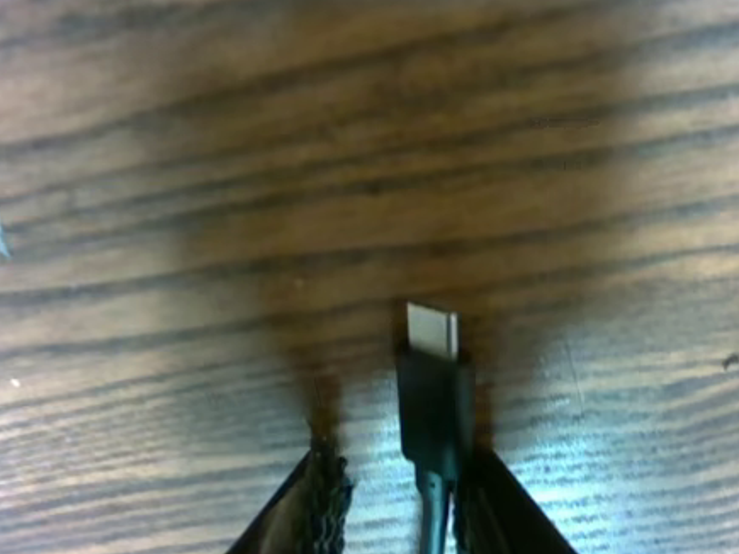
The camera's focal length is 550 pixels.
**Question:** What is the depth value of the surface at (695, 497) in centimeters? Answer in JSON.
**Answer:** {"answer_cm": 9}

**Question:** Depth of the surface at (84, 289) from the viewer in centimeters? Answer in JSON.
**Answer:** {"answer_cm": 9}

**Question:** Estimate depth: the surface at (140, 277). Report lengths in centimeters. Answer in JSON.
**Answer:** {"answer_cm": 9}

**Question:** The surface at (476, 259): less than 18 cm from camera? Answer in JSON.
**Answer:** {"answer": true}

